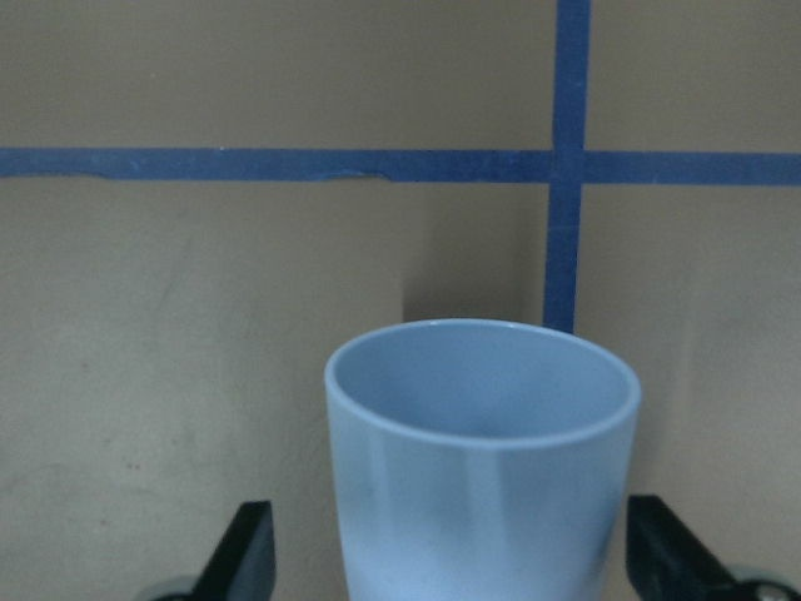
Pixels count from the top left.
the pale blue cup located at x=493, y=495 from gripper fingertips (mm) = 45
